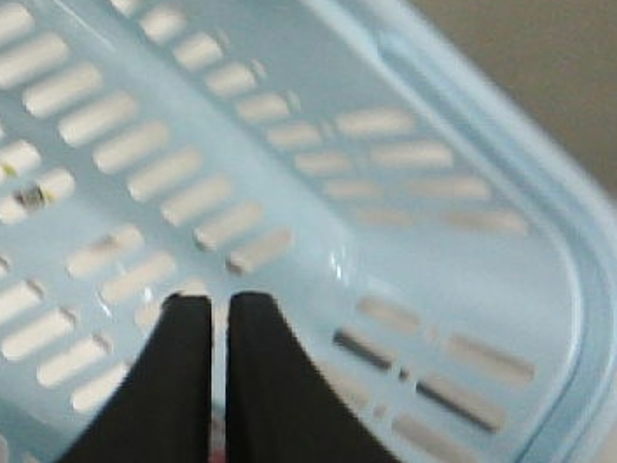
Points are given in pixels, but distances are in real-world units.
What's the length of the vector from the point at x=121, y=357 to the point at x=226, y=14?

6.6 in.

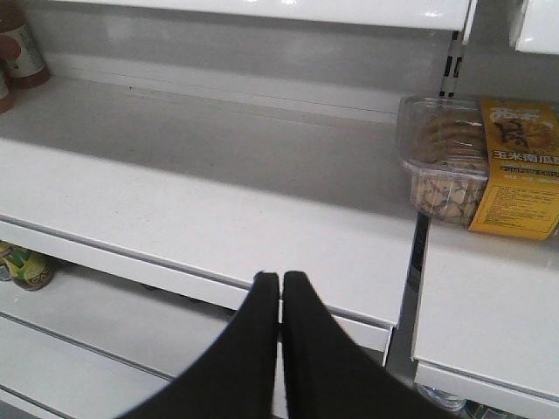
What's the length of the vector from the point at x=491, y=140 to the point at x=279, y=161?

10.5 in.

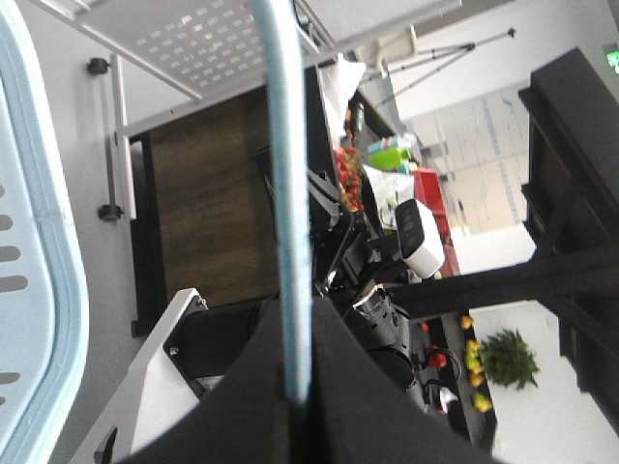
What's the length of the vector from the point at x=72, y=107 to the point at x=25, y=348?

49.8 in.

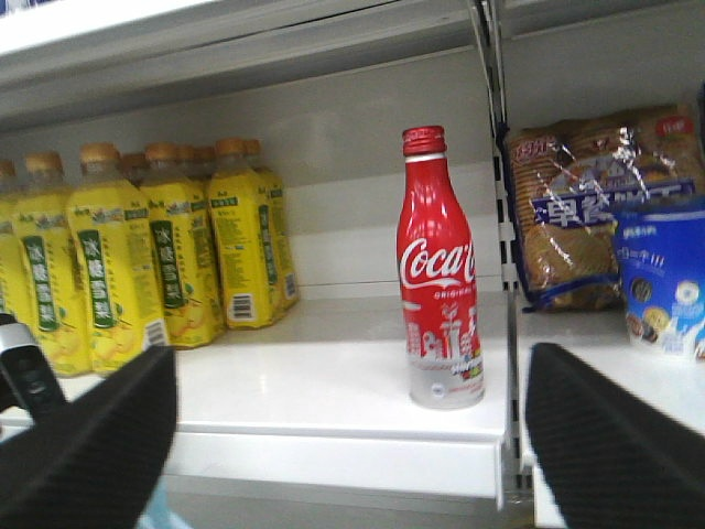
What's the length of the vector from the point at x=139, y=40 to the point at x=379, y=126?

12.1 in.

